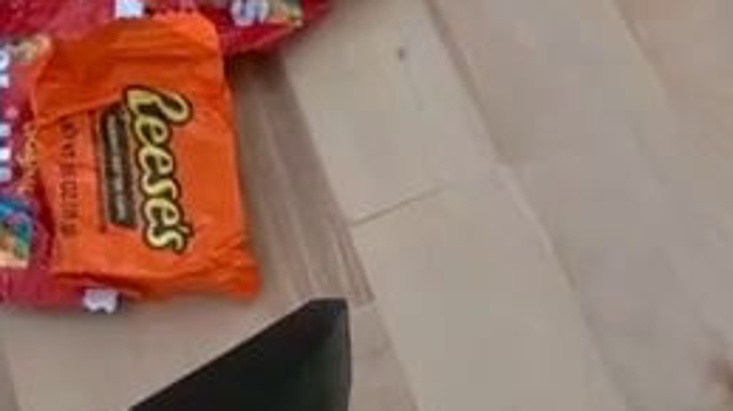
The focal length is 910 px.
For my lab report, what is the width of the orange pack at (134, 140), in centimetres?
Roughly 4.7 centimetres.

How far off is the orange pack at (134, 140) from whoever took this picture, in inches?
That's 9.0 inches.

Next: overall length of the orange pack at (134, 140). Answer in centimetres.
6.9 centimetres.

